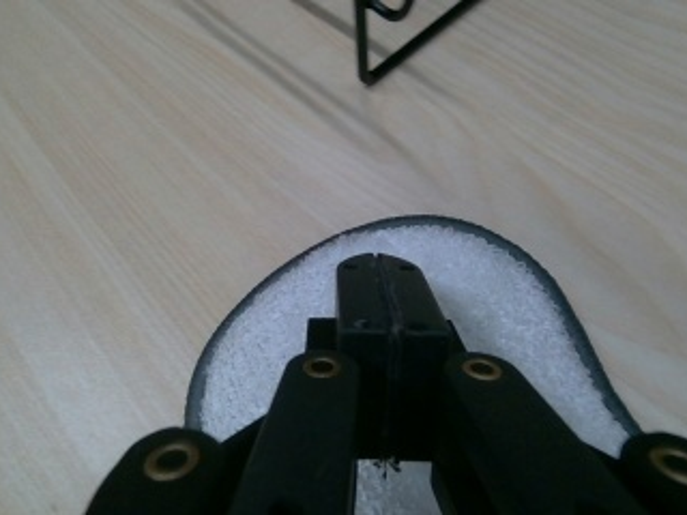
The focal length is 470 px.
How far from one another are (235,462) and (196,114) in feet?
0.470

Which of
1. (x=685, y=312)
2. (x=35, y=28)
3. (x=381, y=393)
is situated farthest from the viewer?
(x=35, y=28)

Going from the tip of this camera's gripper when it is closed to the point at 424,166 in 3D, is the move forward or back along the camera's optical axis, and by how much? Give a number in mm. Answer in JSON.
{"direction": "forward", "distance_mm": 41}

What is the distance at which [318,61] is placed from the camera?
0.587 feet

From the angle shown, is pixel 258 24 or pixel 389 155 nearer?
pixel 389 155

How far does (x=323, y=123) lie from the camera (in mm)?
165

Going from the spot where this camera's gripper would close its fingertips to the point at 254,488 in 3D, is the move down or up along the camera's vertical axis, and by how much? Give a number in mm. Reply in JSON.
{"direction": "down", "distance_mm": 18}

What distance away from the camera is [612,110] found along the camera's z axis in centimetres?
15.8

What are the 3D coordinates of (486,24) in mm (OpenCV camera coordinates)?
(55, -90, 180)

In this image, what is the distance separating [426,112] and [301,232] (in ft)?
0.205

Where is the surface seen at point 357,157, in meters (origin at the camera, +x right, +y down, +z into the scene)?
(0.005, -0.034, 0.157)

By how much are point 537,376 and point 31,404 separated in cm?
13.3

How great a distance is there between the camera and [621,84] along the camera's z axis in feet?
0.534

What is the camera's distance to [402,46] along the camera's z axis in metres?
0.178

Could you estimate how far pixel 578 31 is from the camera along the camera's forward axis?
6.90 inches

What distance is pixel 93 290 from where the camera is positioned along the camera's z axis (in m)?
0.143

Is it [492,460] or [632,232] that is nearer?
[492,460]

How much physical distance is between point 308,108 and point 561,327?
11.3cm

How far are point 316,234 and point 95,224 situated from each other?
75mm

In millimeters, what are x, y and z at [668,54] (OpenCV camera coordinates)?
(114, -72, 167)

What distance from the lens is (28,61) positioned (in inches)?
7.57

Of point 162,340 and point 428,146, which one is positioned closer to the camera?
point 162,340

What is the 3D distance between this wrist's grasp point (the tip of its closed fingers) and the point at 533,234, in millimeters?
60

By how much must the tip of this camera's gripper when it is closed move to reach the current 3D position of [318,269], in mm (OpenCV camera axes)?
(-11, -3, 8)

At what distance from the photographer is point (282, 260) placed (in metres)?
0.142

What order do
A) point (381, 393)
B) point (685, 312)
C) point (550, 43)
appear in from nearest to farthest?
point (381, 393), point (685, 312), point (550, 43)

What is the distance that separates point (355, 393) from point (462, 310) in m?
0.052
